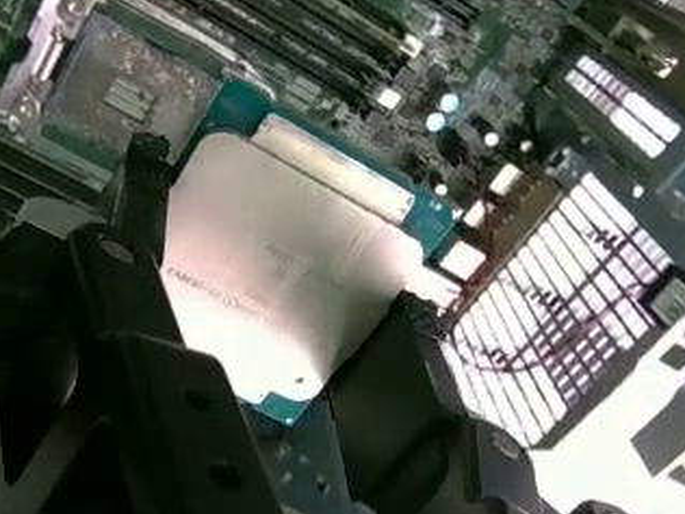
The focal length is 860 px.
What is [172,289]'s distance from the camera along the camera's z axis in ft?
0.469

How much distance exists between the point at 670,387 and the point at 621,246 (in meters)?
0.064

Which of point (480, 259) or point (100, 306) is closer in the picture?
point (100, 306)

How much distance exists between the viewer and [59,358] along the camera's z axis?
0.328 feet

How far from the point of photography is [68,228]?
0.116 m

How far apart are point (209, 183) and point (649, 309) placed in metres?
0.175

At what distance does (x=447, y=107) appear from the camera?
1.191 ft

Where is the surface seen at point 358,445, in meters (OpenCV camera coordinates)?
(0.003, 0.031, 0.141)

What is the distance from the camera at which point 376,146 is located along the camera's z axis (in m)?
0.376

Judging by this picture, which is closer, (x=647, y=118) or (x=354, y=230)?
(x=354, y=230)

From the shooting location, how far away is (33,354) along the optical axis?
102mm

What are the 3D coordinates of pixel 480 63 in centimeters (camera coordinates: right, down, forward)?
(5.4, -7.7, 36.5)

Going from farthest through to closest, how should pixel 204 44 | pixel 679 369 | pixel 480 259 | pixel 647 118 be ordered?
pixel 480 259 → pixel 204 44 → pixel 647 118 → pixel 679 369

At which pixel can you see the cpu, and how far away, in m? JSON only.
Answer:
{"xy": [282, 261], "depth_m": 0.143}

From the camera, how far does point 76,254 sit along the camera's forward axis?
102mm

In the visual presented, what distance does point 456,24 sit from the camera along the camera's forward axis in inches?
13.99

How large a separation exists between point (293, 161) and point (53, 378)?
5.5cm

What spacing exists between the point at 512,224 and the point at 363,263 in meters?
0.240
